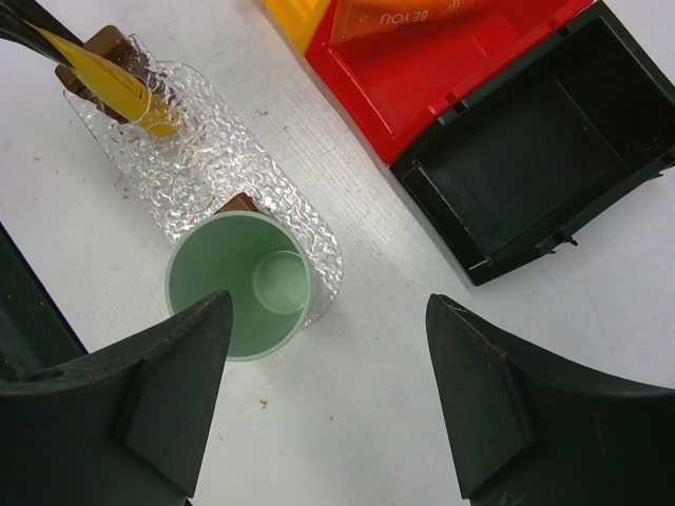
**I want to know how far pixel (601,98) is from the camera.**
32.6 cm

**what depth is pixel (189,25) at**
39.6 cm

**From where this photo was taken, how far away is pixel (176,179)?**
38.4 cm

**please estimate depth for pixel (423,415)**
35.2 cm

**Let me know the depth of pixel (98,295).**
38.6 cm

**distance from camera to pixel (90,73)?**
26.6 cm

